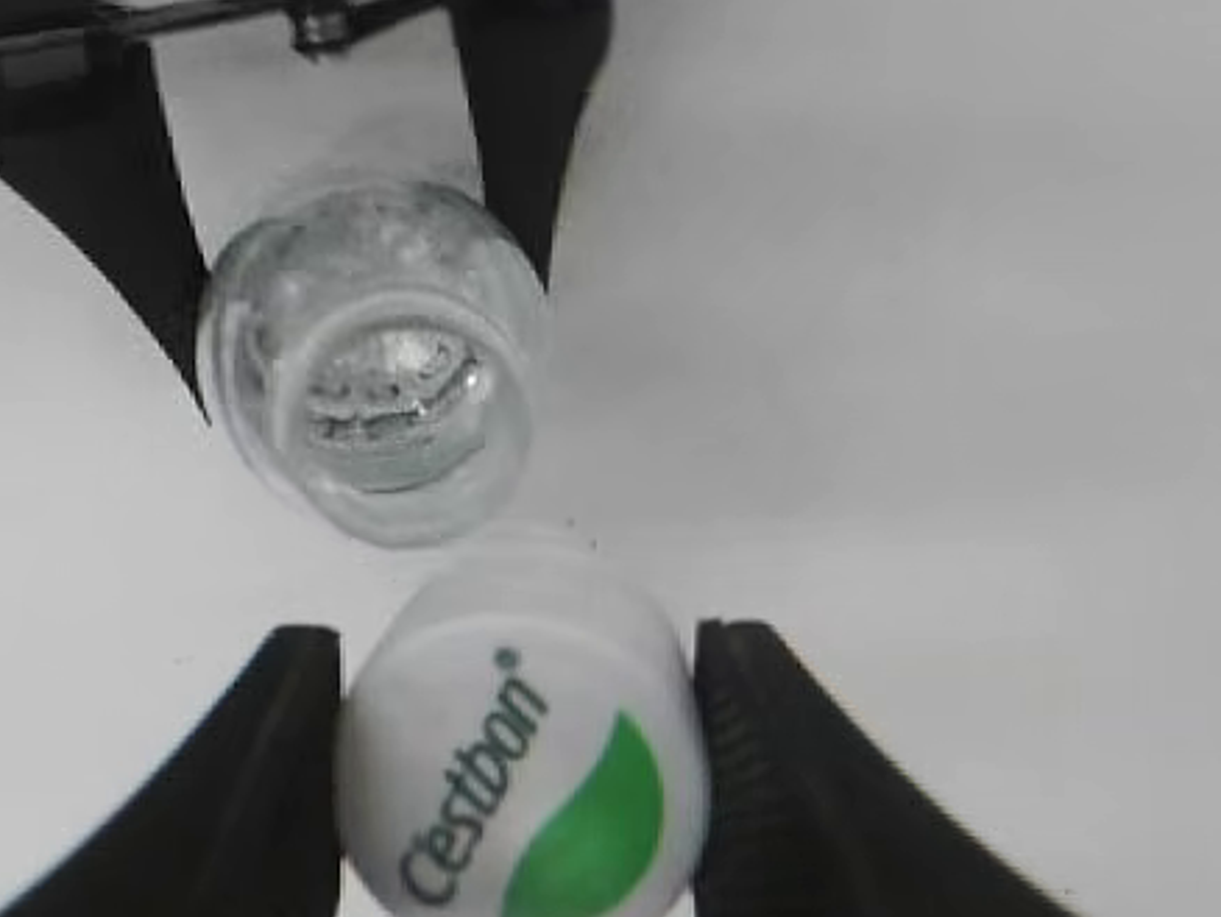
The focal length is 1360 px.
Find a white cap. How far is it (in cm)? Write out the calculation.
Pixel: (519, 742)
Edges: (378, 649), (688, 881)
Apparent size = sqrt((688 - 378)**2 + (881 - 649)**2) = 387 px
True size ~ 3.1 cm
Distance from the camera = focal length * true size / apparent size = 1360 * 3.1 / 387 = 10.9 cm
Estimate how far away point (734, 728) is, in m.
0.10
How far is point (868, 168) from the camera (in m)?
0.34
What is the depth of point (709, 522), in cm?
34.6
